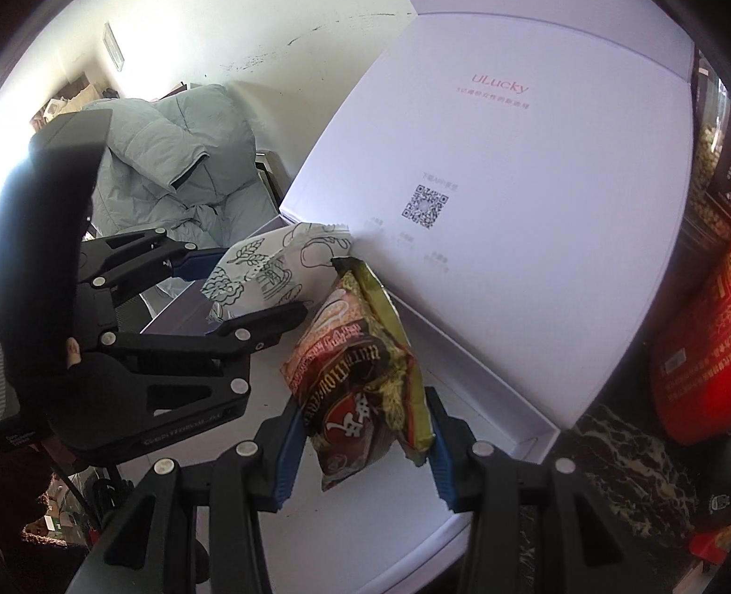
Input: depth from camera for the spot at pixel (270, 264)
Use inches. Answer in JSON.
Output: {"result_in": 5.2}
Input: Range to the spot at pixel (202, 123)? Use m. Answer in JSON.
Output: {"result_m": 0.526}
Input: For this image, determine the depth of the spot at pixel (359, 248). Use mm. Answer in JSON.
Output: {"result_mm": 155}
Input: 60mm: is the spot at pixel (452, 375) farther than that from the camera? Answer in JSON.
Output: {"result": true}
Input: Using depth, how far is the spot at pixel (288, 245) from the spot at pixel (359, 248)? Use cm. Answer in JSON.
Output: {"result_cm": 3.9}
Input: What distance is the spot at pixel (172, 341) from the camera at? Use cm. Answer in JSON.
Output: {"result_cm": 9.6}
